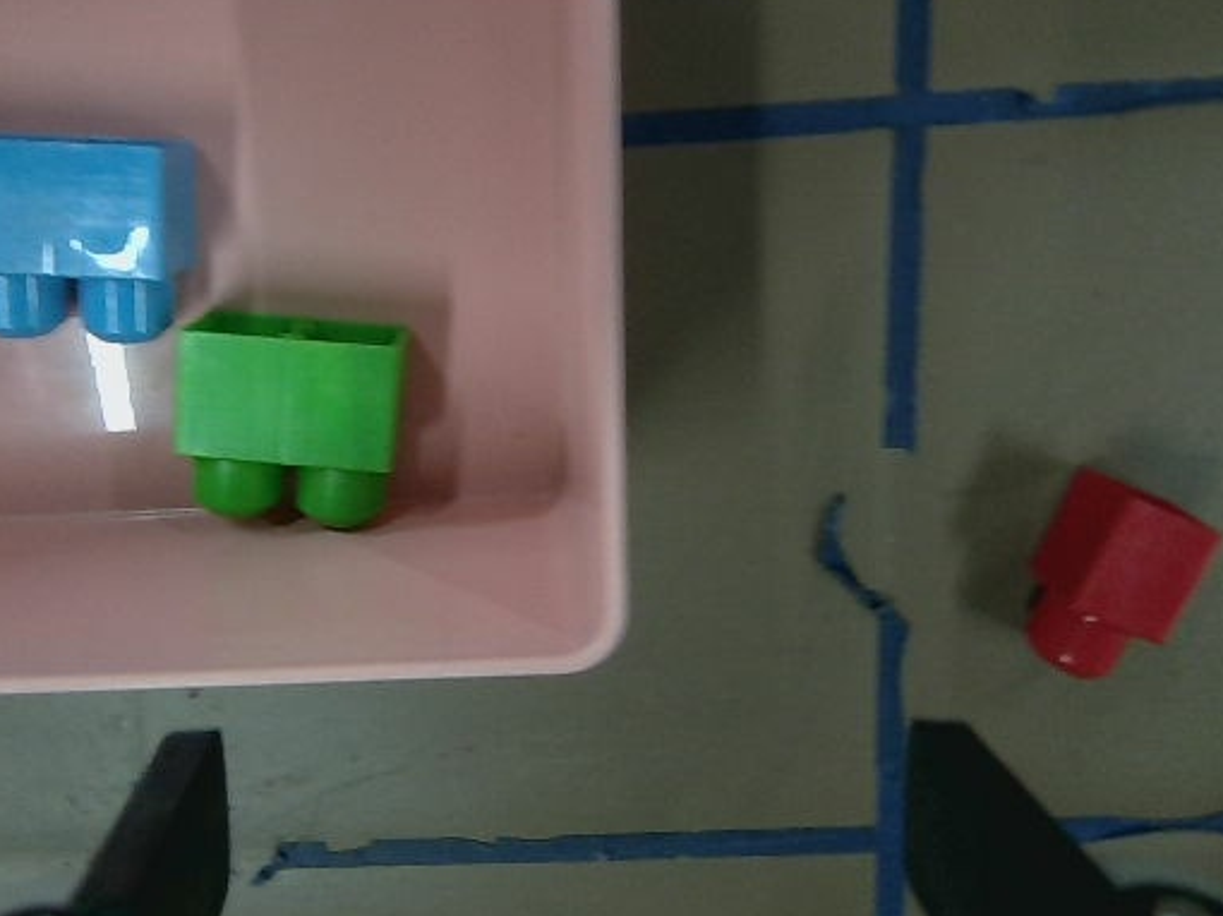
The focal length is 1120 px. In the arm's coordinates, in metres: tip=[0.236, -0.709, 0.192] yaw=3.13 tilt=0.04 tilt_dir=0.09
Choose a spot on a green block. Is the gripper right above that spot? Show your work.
Green block: pixel (276, 392)
Going straight down, the gripper lands at: (542, 463)
Offset right in the picture ≈ -0.075 m
Offset up in the picture ≈ 0.029 m
Picture right, in the arm's axes = (cos(yaw), sin(yaw)) = (cos(3.13), sin(3.13)) = (-1.000, 0.012)
Picture up, in the arm's axes = (-sin(yaw), cos(yaw)) = (-0.012, -1.000)
Move = offset right × picture right + offset up × picture up = -0.075 × (-1.000, 0.012) + 0.029 × (-0.012, -1.000) = (0.075, -0.030) m
New position = tip + move = (0.236, -0.709) + (0.075, -0.030) = (0.311, -0.739) m
Distance to move = √(0.075² + (-0.030)²) = 0.081 m
Lined up (within 0.02 m)? 0.081 ≥ 0.02, so no
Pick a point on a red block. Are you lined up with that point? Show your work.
Red block: pixel (1121, 564)
Going straight down, the gripper lands at: (542, 463)
Offset right in the picture ≈ 0.166 m
Offset up in the picture ≈ -0.025 m
Picture right, in the arm's axes = (cos(yaw), sin(yaw)) = (cos(3.13), sin(3.13)) = (-1.000, 0.012)
Picture up, in the arm's axes = (-sin(yaw), cos(yaw)) = (-0.012, -1.000)
Move = offset right × picture right + offset up × picture up = 0.166 × (-1.000, 0.012) + (-0.025) × (-0.012, -1.000) = (-0.166, 0.027) m
New position = tip + move = (0.236, -0.709) + (-0.166, 0.027) = (0.070, -0.682) m
Distance to move = √((-0.166)² + 0.027²) = 0.168 m
Lined up (within 0.02 m)? 0.168 ≥ 0.02, so no
